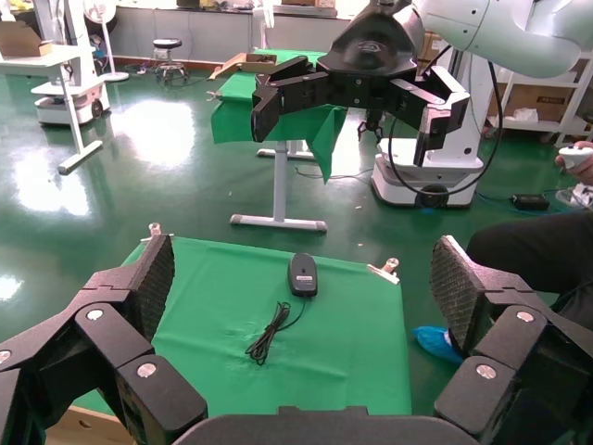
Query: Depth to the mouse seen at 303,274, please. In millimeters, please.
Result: 876 mm
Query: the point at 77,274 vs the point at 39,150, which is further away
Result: The point at 39,150
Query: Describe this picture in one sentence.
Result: A robot gripper's black jaws frame a green-covered table holding a small black device with a cable, with another robot arm and more equipment in a room with a shiny green floor.
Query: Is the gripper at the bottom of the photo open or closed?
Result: The gripper is open, with its two jaws spread wide apart.
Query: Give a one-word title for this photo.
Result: Robotics
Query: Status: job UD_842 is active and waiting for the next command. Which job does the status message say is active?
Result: The active job is UD_842.
